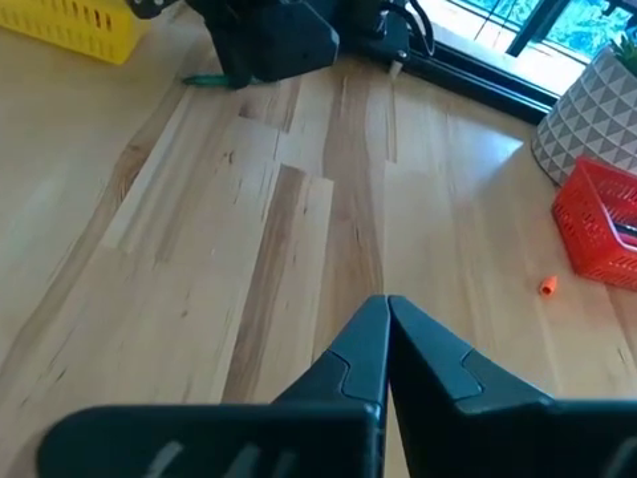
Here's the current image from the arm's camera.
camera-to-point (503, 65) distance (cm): 56.5
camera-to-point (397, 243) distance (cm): 32.5
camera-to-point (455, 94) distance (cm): 50.5
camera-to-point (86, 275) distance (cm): 23.8
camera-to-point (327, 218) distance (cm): 31.9
